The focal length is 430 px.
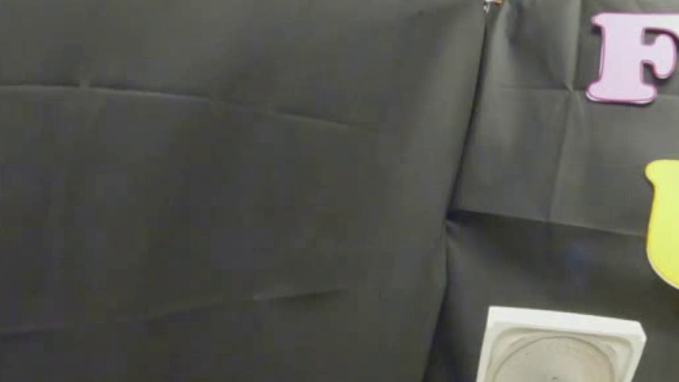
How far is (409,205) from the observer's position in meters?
1.11

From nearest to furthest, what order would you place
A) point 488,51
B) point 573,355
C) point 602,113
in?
point 573,355 → point 602,113 → point 488,51

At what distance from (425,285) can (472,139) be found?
526 millimetres

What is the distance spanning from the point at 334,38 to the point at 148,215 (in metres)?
0.60

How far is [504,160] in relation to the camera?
113.7 centimetres

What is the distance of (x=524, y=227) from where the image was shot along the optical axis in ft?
3.38

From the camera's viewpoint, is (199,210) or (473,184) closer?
(199,210)

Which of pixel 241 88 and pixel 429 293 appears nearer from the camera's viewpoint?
pixel 241 88

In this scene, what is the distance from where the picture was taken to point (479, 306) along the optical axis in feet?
3.53

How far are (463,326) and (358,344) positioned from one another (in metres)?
0.34

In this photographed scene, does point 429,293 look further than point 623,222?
Yes

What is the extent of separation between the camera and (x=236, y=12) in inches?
31.39

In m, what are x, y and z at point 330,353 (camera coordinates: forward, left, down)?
(0.934, 0.039, 0.429)

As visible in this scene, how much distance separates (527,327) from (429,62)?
36.04 inches

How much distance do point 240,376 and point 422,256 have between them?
61.4 cm

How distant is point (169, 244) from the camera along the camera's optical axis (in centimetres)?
72.9

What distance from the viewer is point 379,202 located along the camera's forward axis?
104.8cm

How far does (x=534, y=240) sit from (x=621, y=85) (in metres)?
0.56

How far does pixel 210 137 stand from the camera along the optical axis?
784mm

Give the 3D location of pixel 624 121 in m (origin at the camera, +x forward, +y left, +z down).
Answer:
(0.898, -0.712, -0.243)

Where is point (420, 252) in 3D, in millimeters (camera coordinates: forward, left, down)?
(1130, -222, 193)

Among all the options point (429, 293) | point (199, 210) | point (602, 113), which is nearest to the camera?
point (199, 210)

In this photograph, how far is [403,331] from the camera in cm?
107.2
